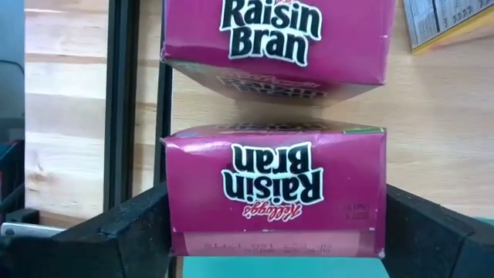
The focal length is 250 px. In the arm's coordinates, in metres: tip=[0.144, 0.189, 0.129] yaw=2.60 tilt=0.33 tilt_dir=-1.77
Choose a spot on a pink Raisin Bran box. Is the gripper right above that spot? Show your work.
Pink Raisin Bran box: pixel (276, 185)
Where the gripper would land: (272, 185)
Offset right in the picture ~ 0.003 m
Offset up in the picture ~ 0.007 m
Picture right, in the arm's axes = (cos(yaw), sin(yaw)) = (cos(2.60), sin(2.60)) = (-0.857, 0.516)
Picture up, in the arm's axes = (-sin(yaw), cos(yaw)) = (-0.516, -0.857)
Move = offset right * picture right + offset up * picture up = 0.003 * (-0.857, 0.516) + 0.007 * (-0.516, -0.857) = (-0.006, -0.004) m
Target = tip + move = (0.144, 0.189) + (-0.006, -0.004) = (0.138, 0.185) m
Distance to move = sqrt((-0.006)**2 + (-0.004)**2) = 0.007 m
Lined up (within 0.02 m)? 0.007 < 0.02, so yes
